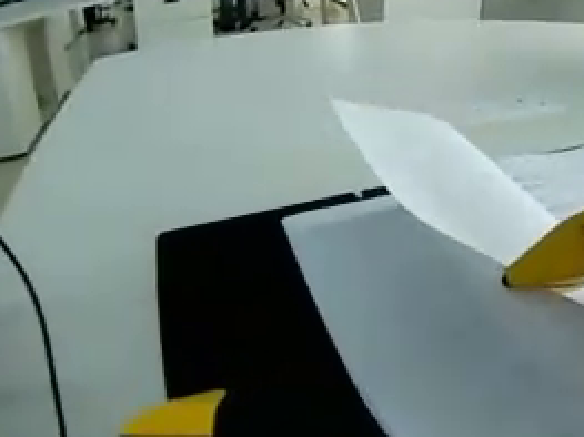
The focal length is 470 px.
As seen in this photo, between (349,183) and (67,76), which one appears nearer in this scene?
(349,183)

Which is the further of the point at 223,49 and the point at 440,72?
the point at 223,49

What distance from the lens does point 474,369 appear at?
0.251 m

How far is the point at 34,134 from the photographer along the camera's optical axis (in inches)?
98.40

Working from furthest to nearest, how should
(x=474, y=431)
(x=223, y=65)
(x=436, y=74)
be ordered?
(x=223, y=65) → (x=436, y=74) → (x=474, y=431)

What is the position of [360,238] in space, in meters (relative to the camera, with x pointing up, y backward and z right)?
(-0.016, -0.369, 0.054)

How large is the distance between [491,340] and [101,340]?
26.4 cm

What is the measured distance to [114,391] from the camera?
0.271 meters

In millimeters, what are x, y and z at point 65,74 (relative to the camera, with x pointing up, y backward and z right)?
(955, -3004, -1707)

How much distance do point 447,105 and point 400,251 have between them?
0.323 m

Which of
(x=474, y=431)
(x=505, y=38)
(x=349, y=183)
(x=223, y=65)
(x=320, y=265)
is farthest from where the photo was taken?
(x=505, y=38)

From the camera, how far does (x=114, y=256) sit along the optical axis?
38.3 centimetres

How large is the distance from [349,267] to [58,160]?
1.374ft

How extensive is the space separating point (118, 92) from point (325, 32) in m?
0.480

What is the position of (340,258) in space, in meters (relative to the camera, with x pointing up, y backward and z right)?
(-0.030, -0.352, 0.036)

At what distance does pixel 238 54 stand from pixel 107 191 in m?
0.491

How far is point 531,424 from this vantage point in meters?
0.212

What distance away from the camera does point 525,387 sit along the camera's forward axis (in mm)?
232

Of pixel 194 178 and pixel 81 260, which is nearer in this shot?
pixel 81 260

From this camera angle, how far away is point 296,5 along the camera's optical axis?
13.307 ft

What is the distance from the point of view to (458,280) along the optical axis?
313mm

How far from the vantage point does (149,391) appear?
0.887 ft

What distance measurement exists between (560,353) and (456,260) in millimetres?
110
